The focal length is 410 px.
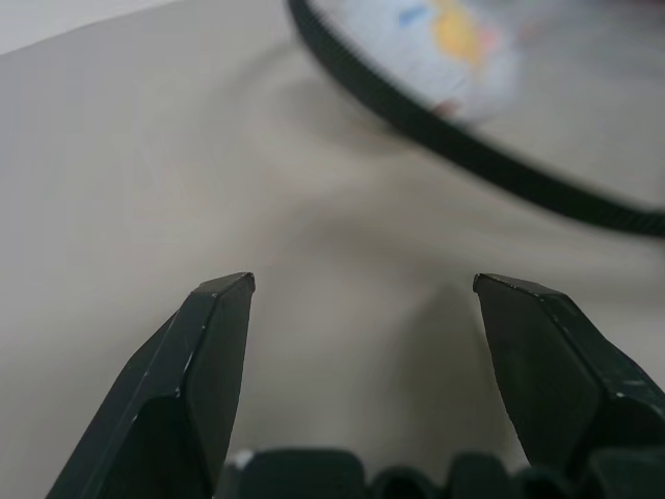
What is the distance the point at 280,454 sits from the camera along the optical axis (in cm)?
5.4

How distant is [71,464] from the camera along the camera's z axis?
54 millimetres

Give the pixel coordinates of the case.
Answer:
(468,156)

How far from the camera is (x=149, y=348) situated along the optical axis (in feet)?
0.216

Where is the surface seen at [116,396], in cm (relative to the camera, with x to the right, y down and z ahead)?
(-3.1, 2.1, 6.0)

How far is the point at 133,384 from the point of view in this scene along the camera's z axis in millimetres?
61

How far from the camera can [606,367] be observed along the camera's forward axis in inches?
2.38

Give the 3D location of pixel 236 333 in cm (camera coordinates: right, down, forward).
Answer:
(-1.9, 1.6, 8.3)

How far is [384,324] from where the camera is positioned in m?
0.110

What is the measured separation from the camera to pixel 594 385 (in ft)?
0.194

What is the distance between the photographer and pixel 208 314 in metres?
0.071
